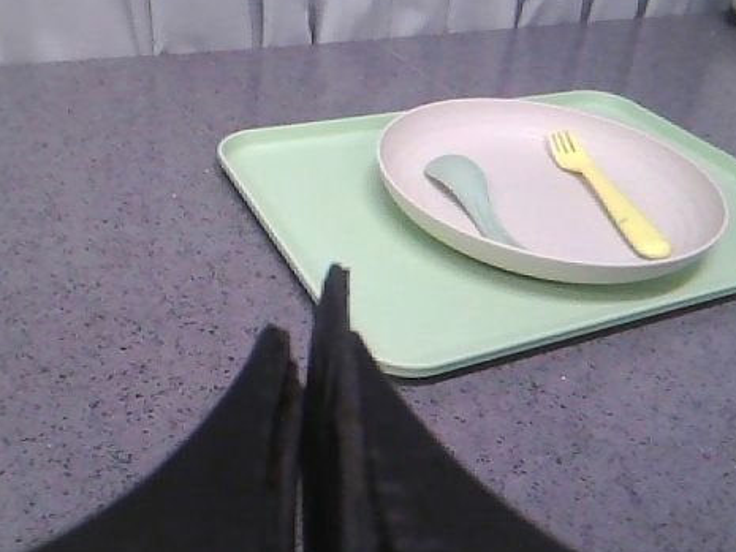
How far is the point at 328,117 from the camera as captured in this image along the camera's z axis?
0.631 meters

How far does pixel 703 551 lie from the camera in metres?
0.329

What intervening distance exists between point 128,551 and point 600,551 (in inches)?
11.63

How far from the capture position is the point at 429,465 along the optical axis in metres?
0.083

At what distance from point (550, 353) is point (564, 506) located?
9.8 centimetres

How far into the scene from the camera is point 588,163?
22.73 inches

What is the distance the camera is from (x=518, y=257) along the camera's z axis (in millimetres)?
435

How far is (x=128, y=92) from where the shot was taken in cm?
63.2

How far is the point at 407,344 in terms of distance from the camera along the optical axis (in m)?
0.404

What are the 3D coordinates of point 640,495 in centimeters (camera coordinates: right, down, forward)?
(11.4, 9.2, 34.8)

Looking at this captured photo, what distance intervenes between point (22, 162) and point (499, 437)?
0.366m

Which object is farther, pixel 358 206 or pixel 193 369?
pixel 358 206

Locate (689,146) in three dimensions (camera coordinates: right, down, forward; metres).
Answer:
(0.259, -0.106, 0.643)

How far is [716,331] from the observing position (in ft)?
1.476

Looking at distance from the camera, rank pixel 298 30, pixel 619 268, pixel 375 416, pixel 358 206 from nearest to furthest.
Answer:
pixel 375 416
pixel 619 268
pixel 358 206
pixel 298 30

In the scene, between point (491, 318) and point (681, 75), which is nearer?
point (491, 318)

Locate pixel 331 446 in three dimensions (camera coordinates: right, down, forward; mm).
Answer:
(-4, 20, 95)

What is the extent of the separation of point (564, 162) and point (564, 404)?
248 millimetres

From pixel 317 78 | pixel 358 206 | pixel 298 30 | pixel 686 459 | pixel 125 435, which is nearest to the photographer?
pixel 125 435

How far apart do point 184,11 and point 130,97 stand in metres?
0.124

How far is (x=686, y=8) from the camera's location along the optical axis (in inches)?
39.23

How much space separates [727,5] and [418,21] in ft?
1.526

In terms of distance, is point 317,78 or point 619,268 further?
point 317,78
